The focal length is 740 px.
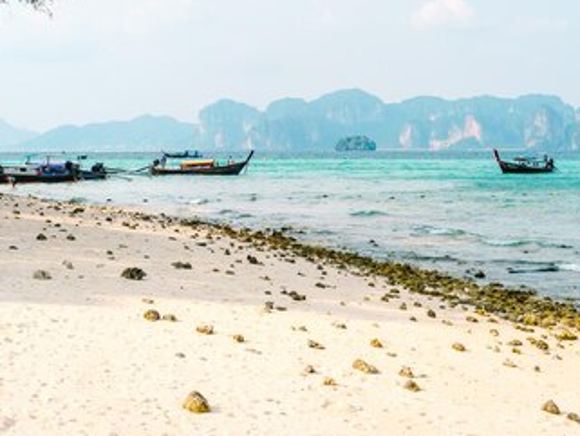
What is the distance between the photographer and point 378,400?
6.36m

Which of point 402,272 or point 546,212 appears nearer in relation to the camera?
point 402,272

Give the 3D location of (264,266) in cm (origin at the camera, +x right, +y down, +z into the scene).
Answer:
(-49, 94, 1427)

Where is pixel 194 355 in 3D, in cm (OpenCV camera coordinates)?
(-93, 133, 719)

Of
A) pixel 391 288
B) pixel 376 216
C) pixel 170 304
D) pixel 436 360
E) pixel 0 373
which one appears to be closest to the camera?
pixel 0 373

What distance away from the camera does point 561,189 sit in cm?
5753

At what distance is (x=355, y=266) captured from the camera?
16.4 m

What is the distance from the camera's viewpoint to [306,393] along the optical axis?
6398 millimetres

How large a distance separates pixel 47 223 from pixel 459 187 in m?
47.1

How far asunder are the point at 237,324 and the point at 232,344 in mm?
963

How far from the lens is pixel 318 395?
20.9 ft

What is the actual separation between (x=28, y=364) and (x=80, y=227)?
12263 mm

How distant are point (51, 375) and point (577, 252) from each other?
1791cm

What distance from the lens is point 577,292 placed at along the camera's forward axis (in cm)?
1457

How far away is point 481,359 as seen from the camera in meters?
8.18

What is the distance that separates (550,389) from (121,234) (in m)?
12.3

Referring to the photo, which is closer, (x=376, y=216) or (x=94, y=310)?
(x=94, y=310)

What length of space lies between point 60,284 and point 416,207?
1211 inches

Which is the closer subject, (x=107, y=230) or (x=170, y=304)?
(x=170, y=304)

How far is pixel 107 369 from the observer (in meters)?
6.51

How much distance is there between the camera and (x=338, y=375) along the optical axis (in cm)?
698

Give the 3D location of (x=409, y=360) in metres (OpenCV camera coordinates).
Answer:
(1.25, 1.50, 7.78)

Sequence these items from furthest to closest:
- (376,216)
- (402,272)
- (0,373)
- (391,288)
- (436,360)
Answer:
(376,216) → (402,272) → (391,288) → (436,360) → (0,373)
